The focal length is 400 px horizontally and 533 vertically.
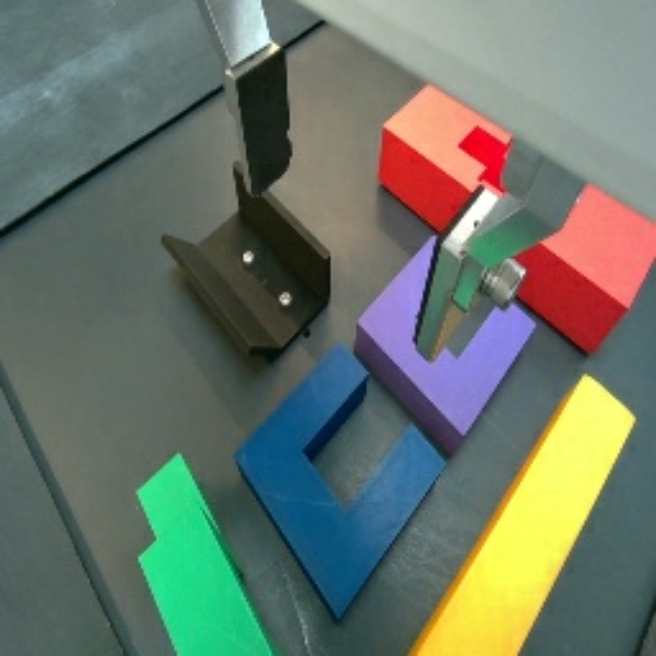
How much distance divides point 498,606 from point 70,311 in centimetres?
37.1

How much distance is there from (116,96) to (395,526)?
43.1 cm

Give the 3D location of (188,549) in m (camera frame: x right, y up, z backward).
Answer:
(-0.058, -0.073, -0.175)

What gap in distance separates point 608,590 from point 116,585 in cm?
32.1

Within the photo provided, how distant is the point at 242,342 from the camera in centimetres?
29.5

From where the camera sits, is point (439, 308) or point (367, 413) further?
point (367, 413)

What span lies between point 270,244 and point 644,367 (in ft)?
1.08

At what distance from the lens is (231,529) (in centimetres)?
27.4

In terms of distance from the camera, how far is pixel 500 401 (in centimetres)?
31.5

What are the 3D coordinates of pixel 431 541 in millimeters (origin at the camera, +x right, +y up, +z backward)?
(75, -110, -271)

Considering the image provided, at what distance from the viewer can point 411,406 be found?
0.31 metres

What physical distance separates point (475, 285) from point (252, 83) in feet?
0.32

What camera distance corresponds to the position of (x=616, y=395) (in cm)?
31.6

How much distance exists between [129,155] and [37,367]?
8.11 inches

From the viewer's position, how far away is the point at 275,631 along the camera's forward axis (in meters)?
0.20

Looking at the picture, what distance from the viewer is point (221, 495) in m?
0.28

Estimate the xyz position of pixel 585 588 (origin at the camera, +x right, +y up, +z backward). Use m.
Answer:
(0.173, -0.128, -0.258)

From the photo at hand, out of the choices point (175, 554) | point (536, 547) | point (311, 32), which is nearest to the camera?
point (175, 554)

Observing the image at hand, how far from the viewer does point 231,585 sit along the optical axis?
0.17m

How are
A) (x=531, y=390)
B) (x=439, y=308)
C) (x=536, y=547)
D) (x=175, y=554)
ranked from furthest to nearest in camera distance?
(x=531, y=390), (x=536, y=547), (x=175, y=554), (x=439, y=308)

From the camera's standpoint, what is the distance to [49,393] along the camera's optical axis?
31.9 centimetres

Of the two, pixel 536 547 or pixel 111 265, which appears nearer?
pixel 536 547

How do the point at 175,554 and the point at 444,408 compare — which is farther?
the point at 444,408
